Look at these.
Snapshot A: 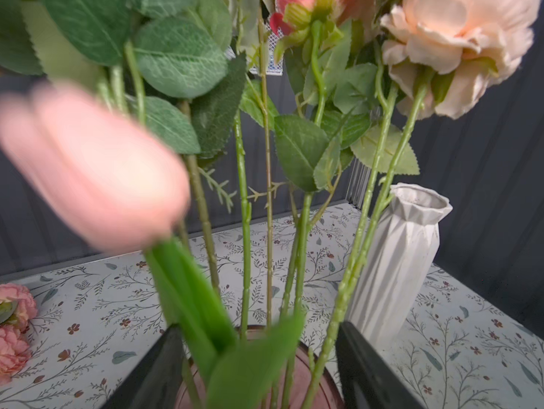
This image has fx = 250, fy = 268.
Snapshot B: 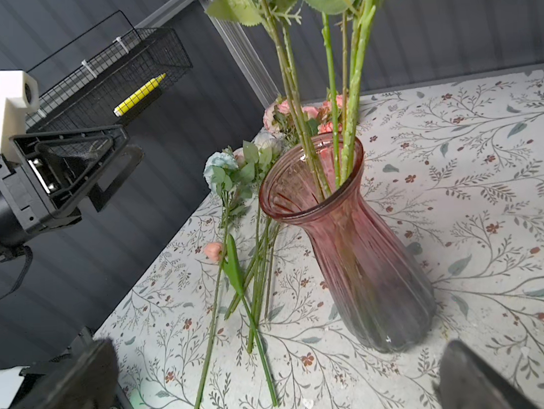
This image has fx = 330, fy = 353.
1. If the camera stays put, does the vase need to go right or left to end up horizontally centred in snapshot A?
Left.
